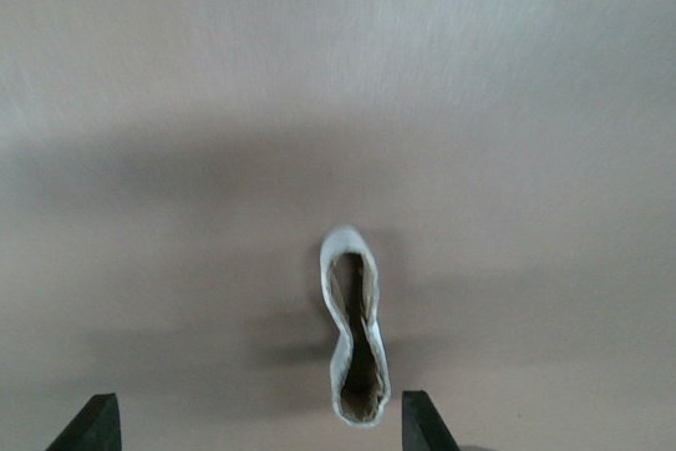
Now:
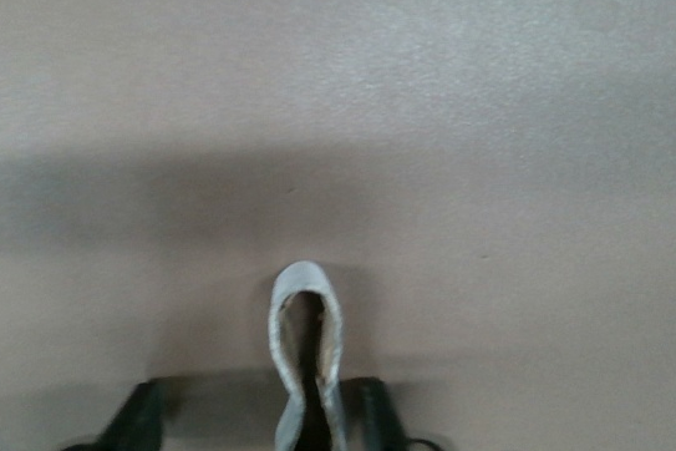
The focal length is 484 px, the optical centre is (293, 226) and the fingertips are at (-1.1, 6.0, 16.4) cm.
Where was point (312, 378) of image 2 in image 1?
[358, 319]
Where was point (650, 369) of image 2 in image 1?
[639, 296]
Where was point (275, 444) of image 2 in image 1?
[331, 371]
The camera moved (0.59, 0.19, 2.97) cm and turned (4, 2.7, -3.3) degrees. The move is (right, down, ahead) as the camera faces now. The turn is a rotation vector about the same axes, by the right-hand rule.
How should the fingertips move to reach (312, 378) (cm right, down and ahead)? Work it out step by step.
Same point in image 1: (358, 319)
Lens distortion: small
Without the rotation = (358, 319) rotated by (-4, -2.7, 3.3) degrees = (329, 357)
Shift in y = 357 - 378 = -21 px
Pixels from centre = 357 - 226 = 131 px
Depth = (focal length * move down - pixels from centre * move ahead) / shift = (484 * 0.19 - 131 * 2.97) / (-21) = (91.96 - 389.07) / (-21) = -297.11 / (-21) = 14.1 cm
Right of the camera = (x - centre x) * depth / focal length = (312 - 293) * 14.1 / 484 = 0.6 cm
Down from the camera = (y - centre y) * depth / focal length = (378 - 226) * 14.1 / 484 = 4.4 cm
From the fingertips = (right, down, depth) - fingertips = (0.6, 4.4, 14.1) - (-1.1, 6.0, 16.4) = (1.7, -1.6, -2.3) cm
Would the fingertips close on that exact spot? maybe
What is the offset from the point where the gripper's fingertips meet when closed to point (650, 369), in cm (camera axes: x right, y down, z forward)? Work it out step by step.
Same point in image 1: (639, 296)
Lens distortion: small
Without the rotation = (639, 296) rotated by (-4, -2.7, 3.3) degrees = (605, 347)
Shift in x = 605 - 650 = -45 px
Pixels from centre = 605 - 293 = 312 px
Depth = (focal length * move right - pixels from centre * move ahead) / shift = (484 * 0.59 - 312 * 2.97) / (-45) = (285.56 - 926.64) / (-45) = -641.08 / (-45) = 14.2 cm
Right of the camera ≈ 10.6 cm
Down from the camera ≈ 4.3 cm
From the fingertips = (right, down, depth) - fingertips = (10.6, 4.3, 14.2) - (-1.1, 6.0, 16.4) = (11.7, -1.7, -2.2) cm
Would the fingertips close on that exact spot? no
